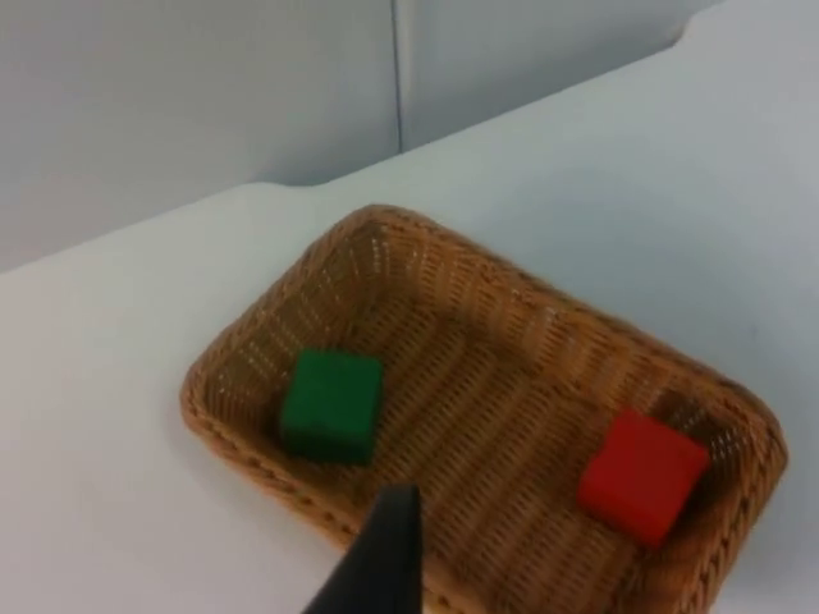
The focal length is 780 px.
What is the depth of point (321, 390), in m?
0.433
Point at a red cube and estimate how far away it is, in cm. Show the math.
Pixel: (641, 479)
Edges: (611, 526), (669, 428)
Size in pixels = √((669 − 611)² + (526 − 428)²) = 114 px
True size ≈ 6.3 cm
Depth = focal length × true size / size in pixels = 780 × 6.3 / 114 = 43.1 cm
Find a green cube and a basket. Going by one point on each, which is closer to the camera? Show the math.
Green cube: pixel (328, 418), depth ≈ 42.4 cm
Basket: pixel (509, 376), depth ≈ 49.6 cm
Comparison: 42.4 < 49.6
Closer to the camera: green cube
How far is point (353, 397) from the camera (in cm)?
43.1
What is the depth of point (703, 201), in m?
0.586
